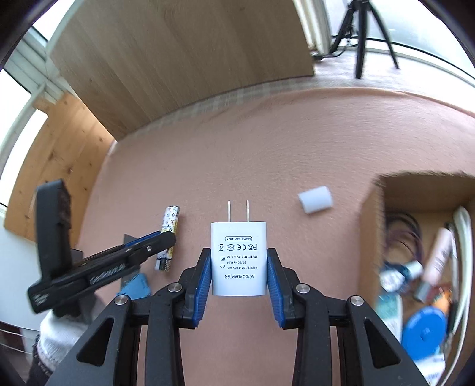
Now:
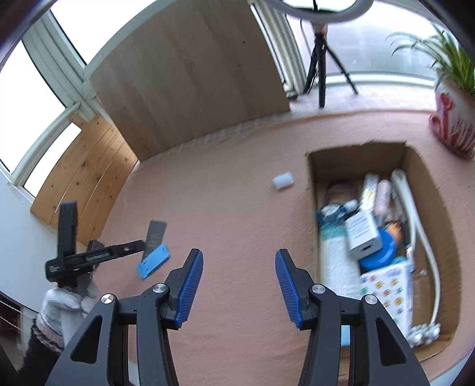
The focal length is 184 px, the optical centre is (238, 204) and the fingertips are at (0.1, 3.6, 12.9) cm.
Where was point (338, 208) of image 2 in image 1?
[400, 278]
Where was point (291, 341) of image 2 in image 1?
out of view
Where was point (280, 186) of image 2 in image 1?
[312, 208]
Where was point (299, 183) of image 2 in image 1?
[340, 207]
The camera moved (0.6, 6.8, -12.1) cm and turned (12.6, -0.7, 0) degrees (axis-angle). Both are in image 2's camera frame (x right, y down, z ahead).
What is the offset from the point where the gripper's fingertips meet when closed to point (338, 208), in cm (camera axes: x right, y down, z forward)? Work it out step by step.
In image 1: (400, 278)
Lens distortion: too large to triangulate
Depth by eye ≈ 19.5 cm
Right of the camera ≈ 11.8 cm
Down from the camera ≈ 0.4 cm
From the fingertips = (right, down, depth) − fingertips = (11.8, 0.4, 19.5) − (0.1, 3.6, 12.9) = (11.7, -3.2, 6.6) cm
Would the fingertips close on that exact spot? no
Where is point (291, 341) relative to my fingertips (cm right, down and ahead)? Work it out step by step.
In image 1: out of view, so can't triangulate
Depth by eye ≈ 15.7 cm
Right of the camera ≈ 5.9 cm
Down from the camera ≈ 15.3 cm
From the fingertips = (right, down, depth) − fingertips = (5.9, 15.3, 15.7) − (0.1, 3.6, 12.9) = (5.8, 11.7, 2.8) cm
Would the fingertips close on that exact spot? no
